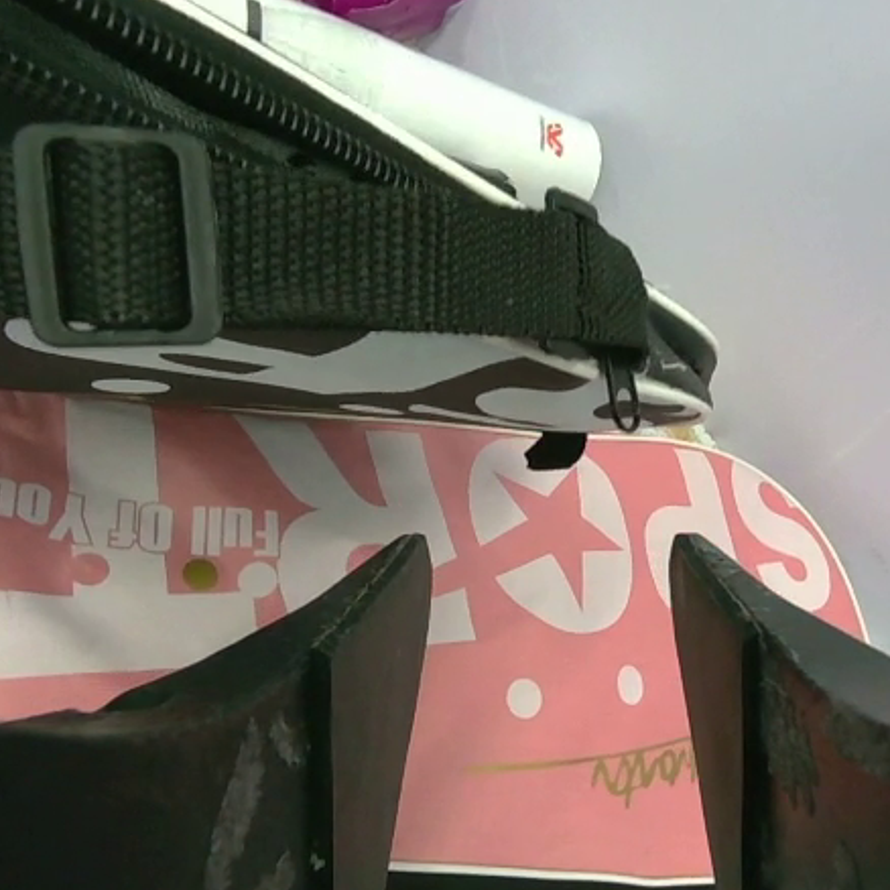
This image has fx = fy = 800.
Operator: How far in the gripper's pointing direction does the pink cover at (x=90, y=545) lie beyond the fingertips (centimeters)?
Robot: 6.0 centimetres
Operator: The buckle at (x=37, y=222) - right of the hand or not? Reply YES or NO.
Robot: NO
Operator: how much distance between gripper fingers and the woven black strap
[centimeters]
Robot: 7.5 centimetres
Operator: Is the pink cover at (x=90, y=545) left or right of the gripper, and by how much (centimeters)?
Robot: Left: 14.6 centimetres
